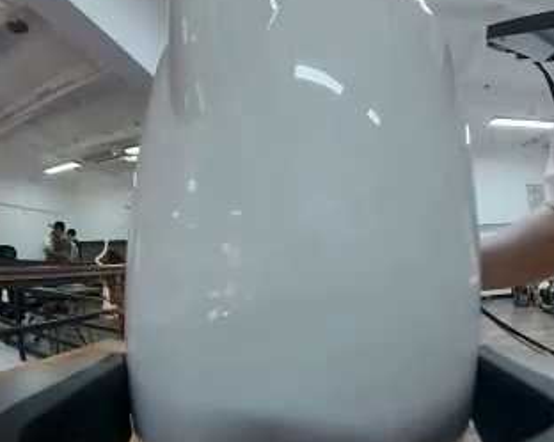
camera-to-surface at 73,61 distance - 278 centimetres
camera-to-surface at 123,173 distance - 551 centimetres
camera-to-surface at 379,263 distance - 5 centimetres
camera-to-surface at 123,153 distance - 466 centimetres
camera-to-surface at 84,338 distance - 233 centimetres
